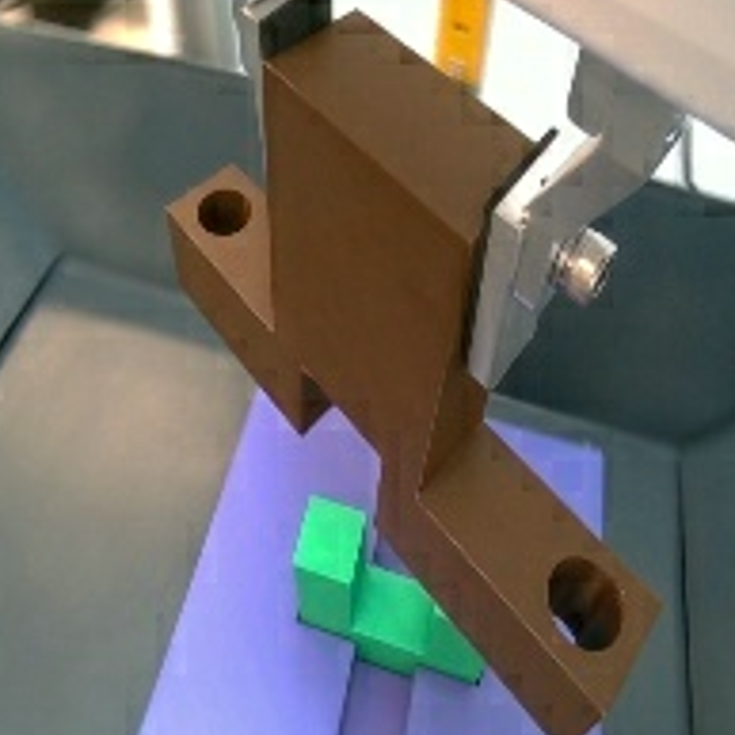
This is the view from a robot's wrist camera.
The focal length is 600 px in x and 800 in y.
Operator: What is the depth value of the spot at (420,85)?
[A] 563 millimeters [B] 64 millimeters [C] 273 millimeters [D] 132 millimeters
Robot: D
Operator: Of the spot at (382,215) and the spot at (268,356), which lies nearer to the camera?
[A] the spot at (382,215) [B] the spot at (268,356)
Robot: A
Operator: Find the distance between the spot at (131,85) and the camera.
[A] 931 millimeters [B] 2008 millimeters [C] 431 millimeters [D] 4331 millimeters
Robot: C
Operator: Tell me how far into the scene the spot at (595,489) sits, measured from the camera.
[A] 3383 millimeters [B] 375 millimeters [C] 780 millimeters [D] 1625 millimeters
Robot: B
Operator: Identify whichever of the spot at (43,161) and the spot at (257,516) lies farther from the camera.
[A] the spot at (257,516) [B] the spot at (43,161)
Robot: B
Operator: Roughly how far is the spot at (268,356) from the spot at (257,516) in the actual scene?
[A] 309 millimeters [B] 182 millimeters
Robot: B
